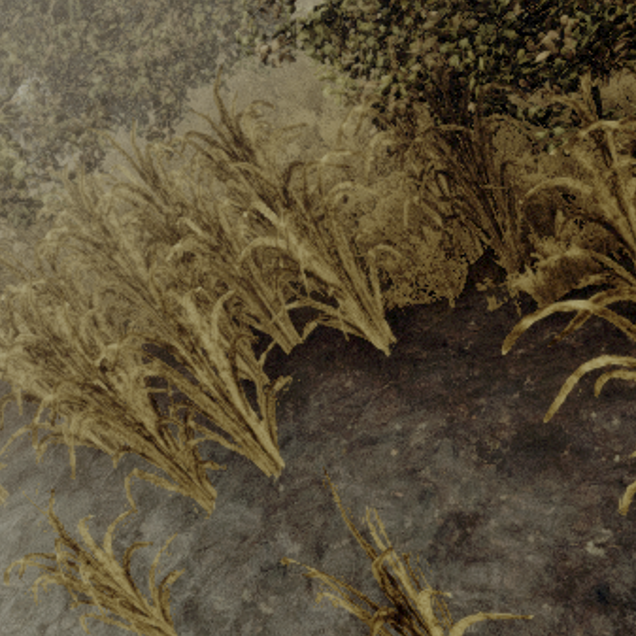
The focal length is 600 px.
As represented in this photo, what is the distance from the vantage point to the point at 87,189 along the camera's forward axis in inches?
233

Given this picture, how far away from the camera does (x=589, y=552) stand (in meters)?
3.02

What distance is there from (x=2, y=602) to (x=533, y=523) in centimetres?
361

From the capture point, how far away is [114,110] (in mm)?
8476

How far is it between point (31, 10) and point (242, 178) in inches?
214

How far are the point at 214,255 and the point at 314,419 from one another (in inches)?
53.7

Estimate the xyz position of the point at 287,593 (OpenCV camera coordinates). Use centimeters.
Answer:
(-20, 143, 348)

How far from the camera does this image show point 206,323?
4280 mm

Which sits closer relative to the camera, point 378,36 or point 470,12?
point 470,12

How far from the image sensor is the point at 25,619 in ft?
13.6

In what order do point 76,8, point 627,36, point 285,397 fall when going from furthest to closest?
point 76,8 → point 285,397 → point 627,36

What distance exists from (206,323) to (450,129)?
2.06 m

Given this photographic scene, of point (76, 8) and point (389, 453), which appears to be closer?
point (389, 453)

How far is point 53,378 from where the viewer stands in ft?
13.7

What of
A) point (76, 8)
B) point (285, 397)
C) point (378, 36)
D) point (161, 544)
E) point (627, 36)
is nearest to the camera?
point (627, 36)

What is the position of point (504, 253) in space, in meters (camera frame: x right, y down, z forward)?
(1.21, -0.46, 4.33)

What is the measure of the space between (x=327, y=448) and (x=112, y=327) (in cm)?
221

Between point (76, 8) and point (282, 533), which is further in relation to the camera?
point (76, 8)

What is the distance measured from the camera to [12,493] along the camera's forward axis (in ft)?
17.2

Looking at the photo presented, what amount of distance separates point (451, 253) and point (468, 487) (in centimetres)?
176

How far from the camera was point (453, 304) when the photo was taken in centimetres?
431

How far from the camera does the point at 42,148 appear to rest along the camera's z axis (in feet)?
22.1

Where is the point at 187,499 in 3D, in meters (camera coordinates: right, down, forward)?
(-0.92, 1.22, 4.28)
